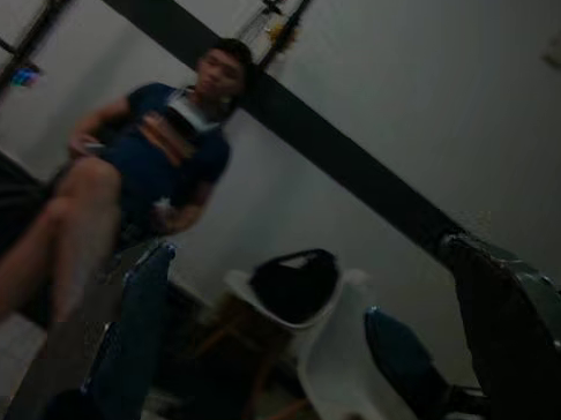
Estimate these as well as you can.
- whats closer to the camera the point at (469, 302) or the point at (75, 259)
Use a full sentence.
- Comparing how far the point at (469, 302) and the point at (75, 259) are from the camera, the nearer is the point at (469, 302).
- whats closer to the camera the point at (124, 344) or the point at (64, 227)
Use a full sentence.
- Of the point at (64, 227) and the point at (124, 344), the one nearer the lens is the point at (124, 344).
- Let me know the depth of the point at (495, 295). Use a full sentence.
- The distance between the lens and the point at (495, 295) is 9.0 cm.
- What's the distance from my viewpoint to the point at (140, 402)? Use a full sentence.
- Seen from the camera, the point at (140, 402) lies at a depth of 8.4 cm.
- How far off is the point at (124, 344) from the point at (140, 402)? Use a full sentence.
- The point at (140, 402) and the point at (124, 344) sit about 1.4 cm from each other.
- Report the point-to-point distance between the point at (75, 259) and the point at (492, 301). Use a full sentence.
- The estimated distance from the point at (492, 301) to the point at (75, 259) is 110.7 cm.
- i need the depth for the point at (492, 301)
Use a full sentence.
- The point at (492, 301) lies at roughly 9.1 cm from the camera.
